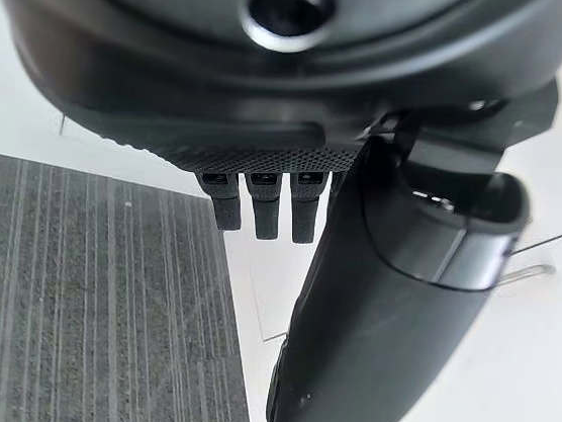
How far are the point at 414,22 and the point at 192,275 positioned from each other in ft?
2.269

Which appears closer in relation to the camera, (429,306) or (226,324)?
(429,306)

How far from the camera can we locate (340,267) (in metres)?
0.067

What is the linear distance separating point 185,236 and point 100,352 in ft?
0.932

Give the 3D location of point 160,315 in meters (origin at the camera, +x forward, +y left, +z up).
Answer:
(0.598, 0.238, -0.206)

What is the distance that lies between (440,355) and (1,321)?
612 mm

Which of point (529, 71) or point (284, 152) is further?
point (284, 152)

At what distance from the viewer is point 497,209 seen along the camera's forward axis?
0.185 ft

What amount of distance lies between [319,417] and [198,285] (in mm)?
636

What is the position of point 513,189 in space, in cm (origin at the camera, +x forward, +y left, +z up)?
(6.1, -4.7, 0.4)

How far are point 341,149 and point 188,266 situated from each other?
2.141 ft

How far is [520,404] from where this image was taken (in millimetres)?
305

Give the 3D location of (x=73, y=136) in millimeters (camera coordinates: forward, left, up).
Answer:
(568, 372, 133)

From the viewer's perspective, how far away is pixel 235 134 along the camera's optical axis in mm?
63

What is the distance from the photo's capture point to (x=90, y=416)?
1.521 feet

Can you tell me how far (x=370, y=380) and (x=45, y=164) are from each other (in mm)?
718

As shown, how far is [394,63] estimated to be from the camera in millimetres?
47

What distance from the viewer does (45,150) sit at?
584 mm

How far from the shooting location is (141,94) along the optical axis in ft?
0.179

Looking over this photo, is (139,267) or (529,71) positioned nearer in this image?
(529,71)

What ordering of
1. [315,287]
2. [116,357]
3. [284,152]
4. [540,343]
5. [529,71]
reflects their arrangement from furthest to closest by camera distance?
[116,357], [540,343], [284,152], [315,287], [529,71]

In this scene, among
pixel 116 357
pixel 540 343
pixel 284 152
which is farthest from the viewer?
pixel 116 357

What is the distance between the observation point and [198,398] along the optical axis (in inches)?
22.49
